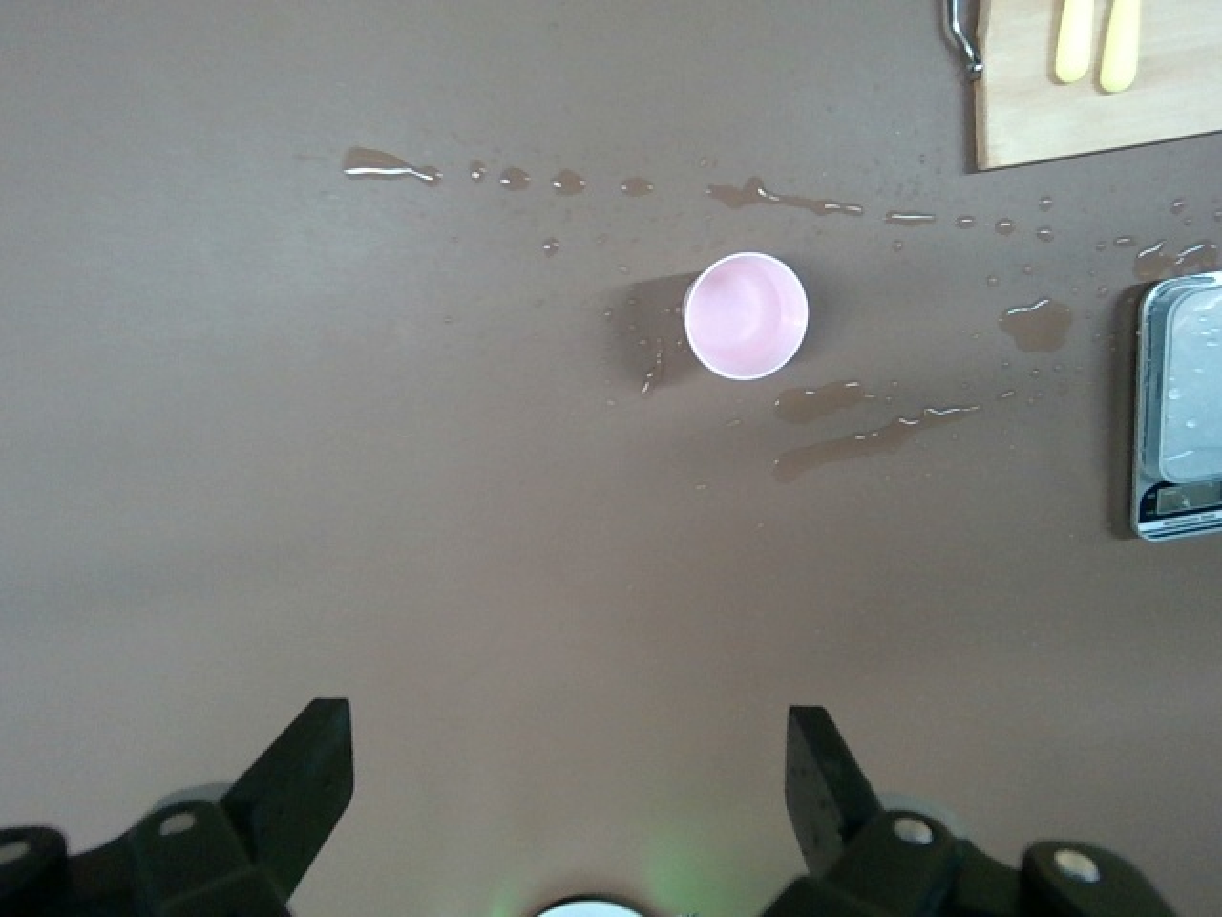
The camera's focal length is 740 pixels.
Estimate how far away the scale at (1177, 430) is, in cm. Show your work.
Physical size ≈ 20.2 cm
Edges: (1177, 279), (1177, 537)
Size in the image = 537 - 279 = 258 px
Distance = focal length · physical size / size in the image = 740 · 20.2 / 258 = 57.9 cm
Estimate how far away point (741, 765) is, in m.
0.641
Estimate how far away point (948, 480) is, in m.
0.580
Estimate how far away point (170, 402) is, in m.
0.531
